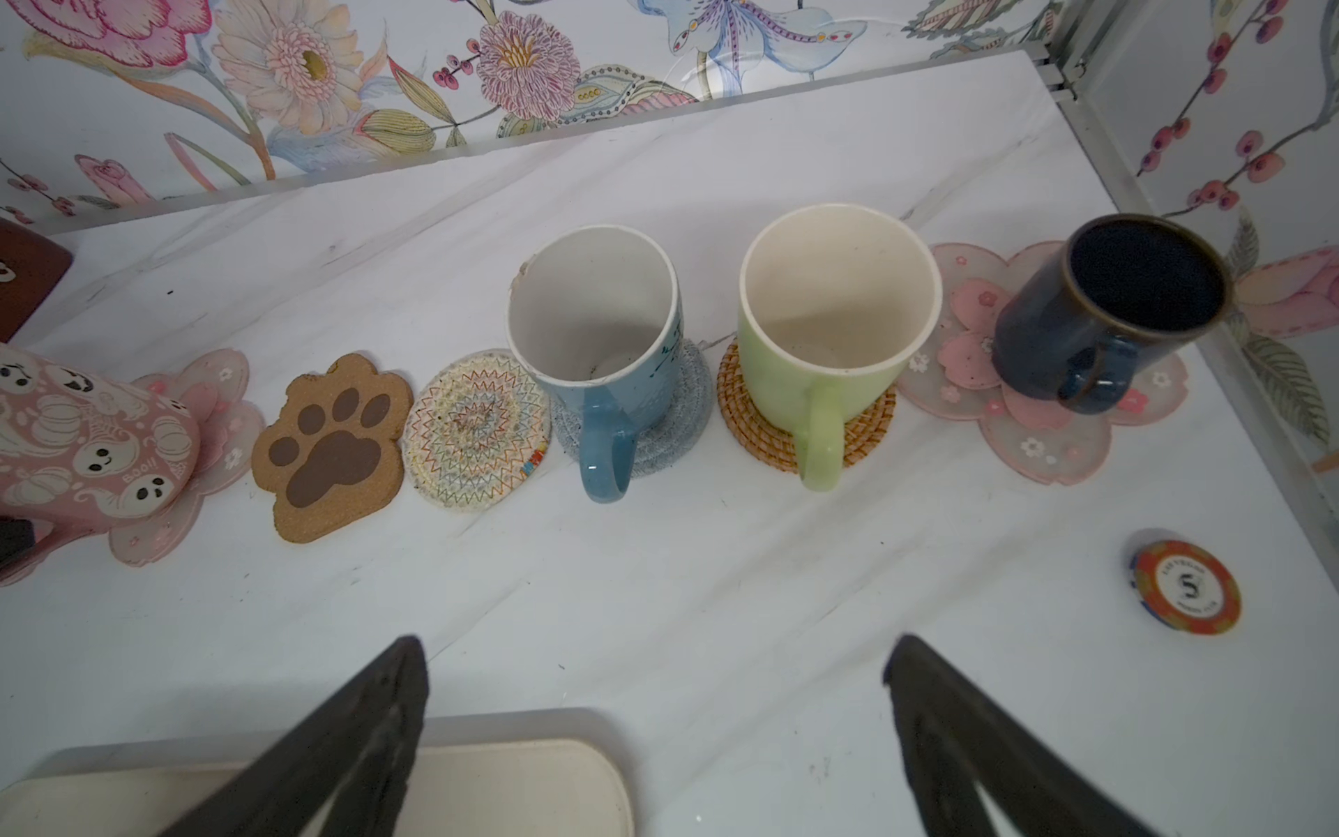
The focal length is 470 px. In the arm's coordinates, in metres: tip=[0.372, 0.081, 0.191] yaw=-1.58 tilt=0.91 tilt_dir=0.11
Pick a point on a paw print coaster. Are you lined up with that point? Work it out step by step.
Paw print coaster: at (330, 448)
Where the gripper would land if lowered vertically: (696, 641)
Error right in the picture ~ -0.248 m
Error up in the picture ~ 0.115 m
Picture right, in the arm's axes = (cos(yaw), sin(yaw)) = (cos(-1.58), sin(-1.58)) = (-0.009, -1.000)
Picture up, in the arm's axes = (-sin(yaw), cos(yaw)) = (1.000, -0.009)
Move = error right * picture right + error up * picture up = -0.248 * (-0.009, -1.000) + 0.115 * (1.000, -0.009) = (0.117, 0.247) m
Goal = tip + move = (0.372, 0.081) + (0.117, 0.247) = (0.489, 0.328) m
Distance to move = sqrt(0.117**2 + 0.247**2) = 0.273 m
Lined up (within 0.02 m)? 0.273 >= 0.02, so no
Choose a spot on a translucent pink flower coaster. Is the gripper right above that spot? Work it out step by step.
Translucent pink flower coaster: at (225, 427)
Where the gripper would land if lowered vertically: (696, 641)
Error right in the picture ~ -0.345 m
Error up in the picture ~ 0.136 m
Picture right, in the arm's axes = (cos(yaw), sin(yaw)) = (cos(-1.58), sin(-1.58)) = (-0.009, -1.000)
Picture up, in the arm's axes = (-sin(yaw), cos(yaw)) = (1.000, -0.009)
Move = error right * picture right + error up * picture up = -0.345 * (-0.009, -1.000) + 0.136 * (1.000, -0.009) = (0.139, 0.344) m
Goal = tip + move = (0.372, 0.081) + (0.139, 0.344) = (0.511, 0.425) m
Distance to move = sqrt(0.139**2 + 0.344**2) = 0.371 m
Lined up (within 0.02 m)? 0.371 >= 0.02, so no
